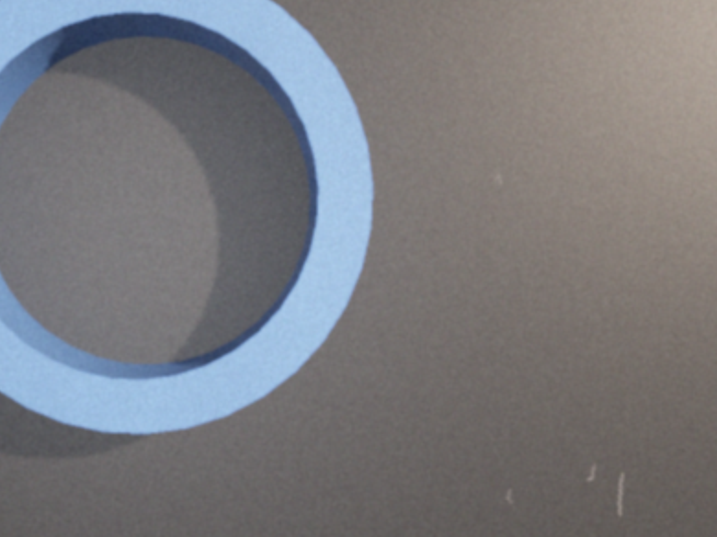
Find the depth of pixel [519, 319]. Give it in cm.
From where the picture was taken, pixel [519, 319] is about 22.6cm away.
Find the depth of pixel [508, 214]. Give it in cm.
From where the picture was taken, pixel [508, 214] is about 22.5cm away.
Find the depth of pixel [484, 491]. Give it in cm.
From where the picture was taken, pixel [484, 491] is about 22.6cm away.
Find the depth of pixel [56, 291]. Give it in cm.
From where the picture was taken, pixel [56, 291] is about 21.2cm away.
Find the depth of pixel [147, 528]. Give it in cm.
From where the picture was taken, pixel [147, 528] is about 21.6cm away.
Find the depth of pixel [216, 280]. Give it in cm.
From where the picture was taken, pixel [216, 280] is about 21.7cm away.
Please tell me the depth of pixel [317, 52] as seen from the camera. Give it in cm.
Along the camera's viewing axis, pixel [317, 52] is 19.4cm out.
